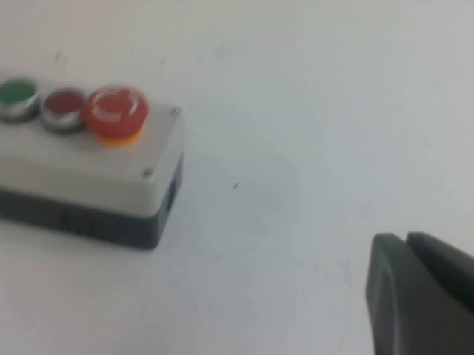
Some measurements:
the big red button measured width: 1.5 inches
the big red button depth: 10.7 inches
